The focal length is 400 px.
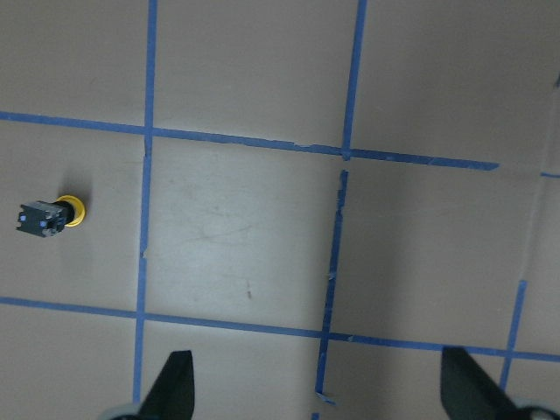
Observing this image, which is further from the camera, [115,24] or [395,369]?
[395,369]

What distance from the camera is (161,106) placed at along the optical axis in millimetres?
481

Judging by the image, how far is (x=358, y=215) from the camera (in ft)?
1.642

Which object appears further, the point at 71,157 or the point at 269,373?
the point at 269,373

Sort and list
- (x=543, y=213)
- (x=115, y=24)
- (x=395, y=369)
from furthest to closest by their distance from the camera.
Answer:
(x=395, y=369), (x=543, y=213), (x=115, y=24)

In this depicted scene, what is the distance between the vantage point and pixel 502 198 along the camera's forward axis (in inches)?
19.46

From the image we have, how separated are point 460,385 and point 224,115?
41.2 centimetres

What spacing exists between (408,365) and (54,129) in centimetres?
53.7

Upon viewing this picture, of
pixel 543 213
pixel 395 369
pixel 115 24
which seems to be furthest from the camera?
pixel 395 369

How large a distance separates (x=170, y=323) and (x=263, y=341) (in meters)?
0.125

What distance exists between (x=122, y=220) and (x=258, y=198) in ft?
0.570

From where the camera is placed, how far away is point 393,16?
46.1 cm

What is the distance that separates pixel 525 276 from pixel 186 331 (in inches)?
17.30

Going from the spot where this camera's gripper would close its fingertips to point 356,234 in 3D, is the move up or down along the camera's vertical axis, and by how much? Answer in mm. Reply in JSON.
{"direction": "up", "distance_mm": 28}

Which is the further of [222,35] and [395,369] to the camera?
[395,369]

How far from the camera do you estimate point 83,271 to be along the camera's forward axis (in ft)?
1.701

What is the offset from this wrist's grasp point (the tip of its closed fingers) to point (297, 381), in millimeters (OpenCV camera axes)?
(7, 171, 379)

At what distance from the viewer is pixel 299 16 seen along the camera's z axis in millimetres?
462

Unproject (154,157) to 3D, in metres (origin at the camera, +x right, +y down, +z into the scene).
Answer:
(-0.157, -0.064, 0.492)

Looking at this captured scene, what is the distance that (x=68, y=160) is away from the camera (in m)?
0.494

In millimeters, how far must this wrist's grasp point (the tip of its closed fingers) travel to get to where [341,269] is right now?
358

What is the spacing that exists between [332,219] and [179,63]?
260mm

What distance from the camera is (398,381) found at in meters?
0.538

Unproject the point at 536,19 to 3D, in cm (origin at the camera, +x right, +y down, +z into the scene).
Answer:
(28.9, -21.7, 45.9)

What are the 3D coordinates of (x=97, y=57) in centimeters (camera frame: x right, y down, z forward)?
(-21.8, -17.8, 47.3)

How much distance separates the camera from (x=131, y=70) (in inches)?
18.70

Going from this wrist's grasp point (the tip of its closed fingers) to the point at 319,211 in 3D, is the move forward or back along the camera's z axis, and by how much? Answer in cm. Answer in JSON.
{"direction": "forward", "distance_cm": 34.0}
